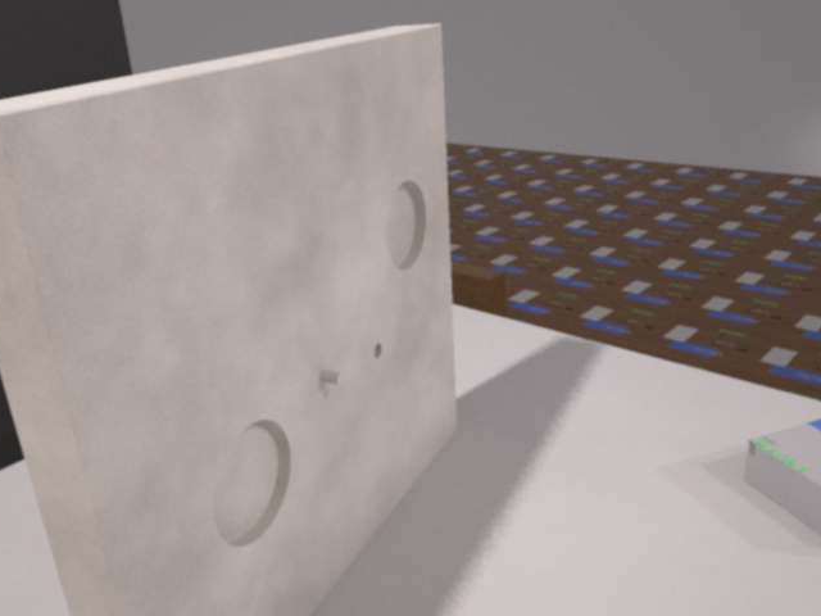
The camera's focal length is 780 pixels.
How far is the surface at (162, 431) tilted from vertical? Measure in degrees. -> 0
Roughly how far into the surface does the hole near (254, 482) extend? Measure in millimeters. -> 5
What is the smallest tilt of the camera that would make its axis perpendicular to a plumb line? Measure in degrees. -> 23
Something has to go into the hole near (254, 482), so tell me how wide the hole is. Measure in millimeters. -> 39
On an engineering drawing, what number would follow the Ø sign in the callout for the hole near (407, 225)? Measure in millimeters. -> 36
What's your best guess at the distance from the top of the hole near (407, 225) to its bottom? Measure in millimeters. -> 5
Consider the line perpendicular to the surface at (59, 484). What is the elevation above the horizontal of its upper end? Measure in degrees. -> 0
